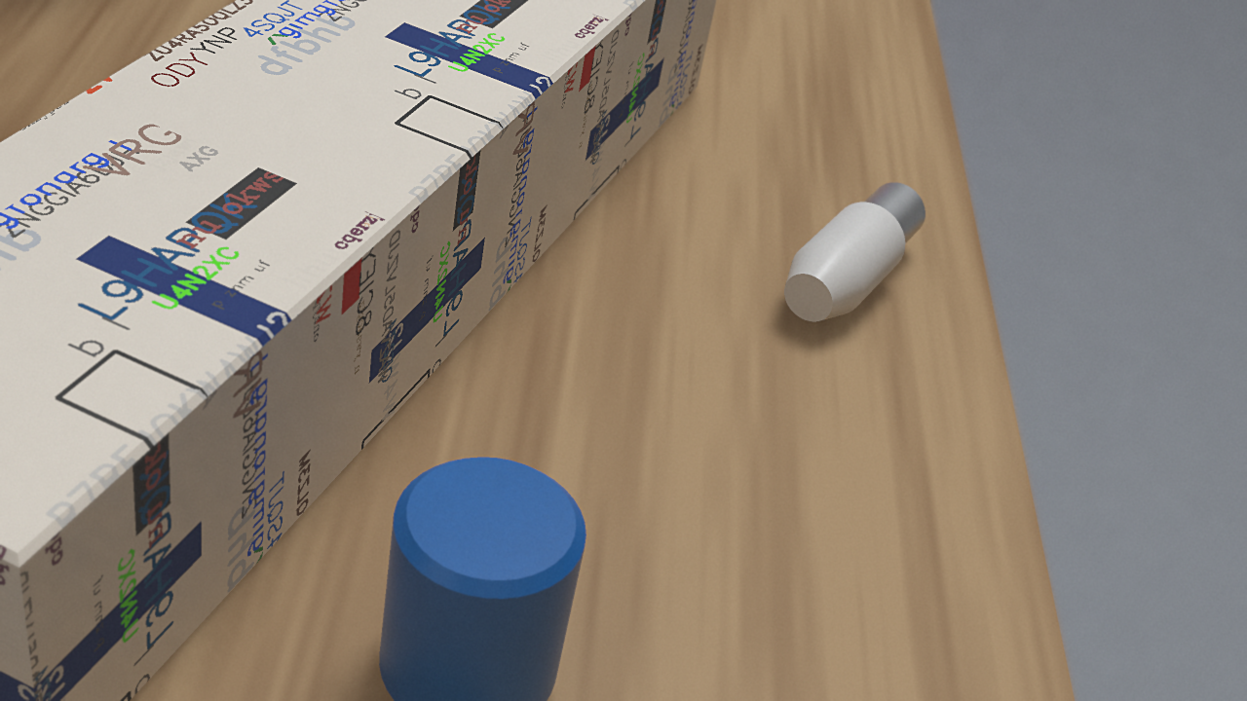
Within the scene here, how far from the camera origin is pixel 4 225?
0.604 ft

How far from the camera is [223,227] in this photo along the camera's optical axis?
0.626 ft

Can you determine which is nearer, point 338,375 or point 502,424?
point 338,375

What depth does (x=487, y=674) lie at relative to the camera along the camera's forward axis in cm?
17.6

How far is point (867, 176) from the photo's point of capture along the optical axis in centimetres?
29.9

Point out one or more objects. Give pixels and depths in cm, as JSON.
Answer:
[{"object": "cylinder", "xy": [479, 583], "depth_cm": 16.8}]

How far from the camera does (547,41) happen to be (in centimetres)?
24.1

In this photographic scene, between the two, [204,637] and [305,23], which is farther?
[305,23]

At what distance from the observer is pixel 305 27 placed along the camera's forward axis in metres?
0.232

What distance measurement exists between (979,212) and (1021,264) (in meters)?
0.118

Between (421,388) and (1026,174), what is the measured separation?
209.9 cm

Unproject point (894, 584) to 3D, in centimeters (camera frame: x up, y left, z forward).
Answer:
(-3.3, -3.8, 21.6)

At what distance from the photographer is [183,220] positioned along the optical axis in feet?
0.625

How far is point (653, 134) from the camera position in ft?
0.978

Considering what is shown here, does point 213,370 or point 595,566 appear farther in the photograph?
point 595,566

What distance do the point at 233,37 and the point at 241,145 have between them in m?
0.029

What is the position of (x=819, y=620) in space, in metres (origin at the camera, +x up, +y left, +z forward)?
(-0.036, -0.026, 0.208)

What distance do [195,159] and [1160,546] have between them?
5.260ft
